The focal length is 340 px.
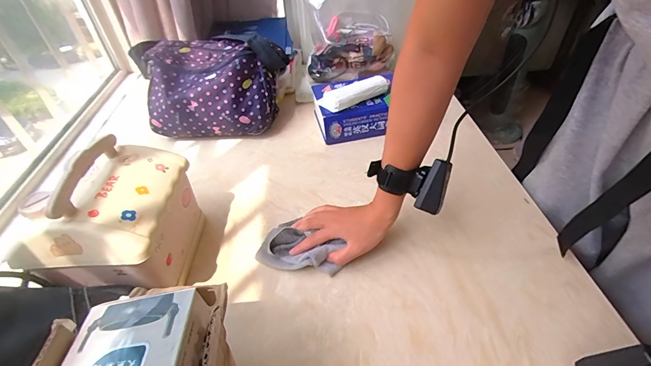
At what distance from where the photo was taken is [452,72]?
357mm

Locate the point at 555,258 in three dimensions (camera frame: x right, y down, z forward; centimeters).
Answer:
(32.4, 10.6, 47.3)

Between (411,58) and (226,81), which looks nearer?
(411,58)

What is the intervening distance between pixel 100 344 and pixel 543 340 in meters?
0.450

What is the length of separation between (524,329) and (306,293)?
0.275 meters

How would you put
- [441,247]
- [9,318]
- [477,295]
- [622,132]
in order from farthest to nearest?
[441,247], [477,295], [622,132], [9,318]

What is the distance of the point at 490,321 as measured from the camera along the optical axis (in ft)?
1.376

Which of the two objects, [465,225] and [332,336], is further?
[465,225]

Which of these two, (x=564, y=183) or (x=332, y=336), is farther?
(x=564, y=183)

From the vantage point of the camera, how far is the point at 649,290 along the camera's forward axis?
441mm

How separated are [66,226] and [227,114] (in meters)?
0.392

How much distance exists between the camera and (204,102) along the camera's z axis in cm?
68.5

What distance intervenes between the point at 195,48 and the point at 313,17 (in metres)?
0.299

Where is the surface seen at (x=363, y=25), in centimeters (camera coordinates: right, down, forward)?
(10.3, -42.8, 91.6)

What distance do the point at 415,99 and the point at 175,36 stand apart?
85.5 cm

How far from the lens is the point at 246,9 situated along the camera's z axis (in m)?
0.942

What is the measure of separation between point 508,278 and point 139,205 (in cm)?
49.2

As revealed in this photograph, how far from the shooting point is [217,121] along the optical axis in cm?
70.5

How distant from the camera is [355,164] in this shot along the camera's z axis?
0.655m

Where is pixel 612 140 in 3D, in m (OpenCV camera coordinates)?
(0.334, -0.050, 0.391)

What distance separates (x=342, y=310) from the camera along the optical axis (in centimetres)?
43.9

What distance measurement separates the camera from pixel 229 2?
2.986 feet

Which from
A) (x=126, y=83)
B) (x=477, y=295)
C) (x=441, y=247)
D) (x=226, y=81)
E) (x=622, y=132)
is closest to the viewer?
(x=622, y=132)
